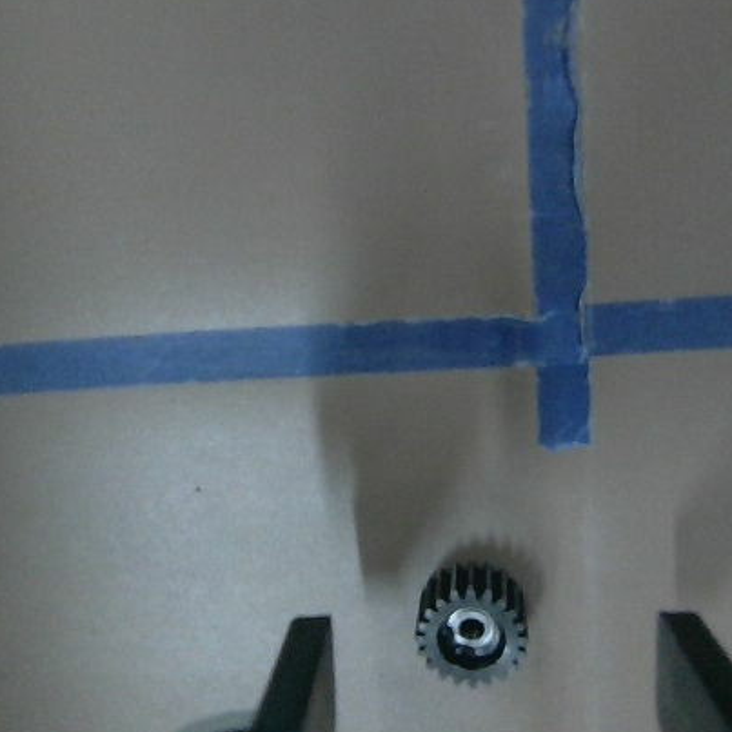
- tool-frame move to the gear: 0.3 centimetres left; 0.3 centimetres up; 0.7 centimetres forward
